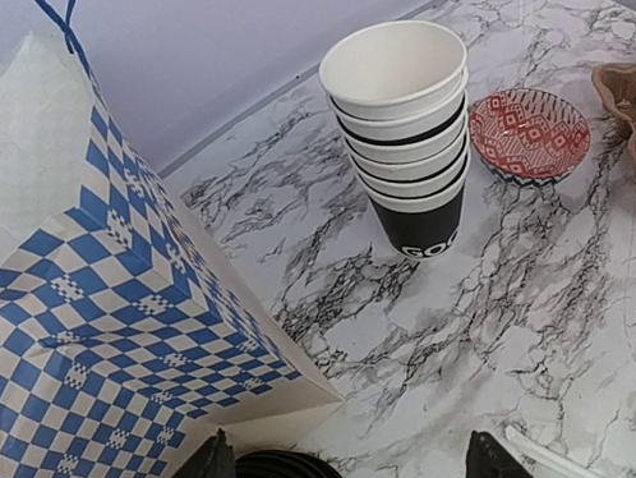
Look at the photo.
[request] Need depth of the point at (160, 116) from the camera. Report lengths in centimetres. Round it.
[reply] 52 centimetres.
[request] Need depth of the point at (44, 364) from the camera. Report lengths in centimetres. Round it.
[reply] 16 centimetres.
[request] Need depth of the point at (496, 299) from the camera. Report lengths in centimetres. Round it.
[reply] 34 centimetres.
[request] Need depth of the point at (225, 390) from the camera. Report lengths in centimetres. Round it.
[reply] 23 centimetres.
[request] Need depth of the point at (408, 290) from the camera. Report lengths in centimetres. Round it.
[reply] 37 centimetres.
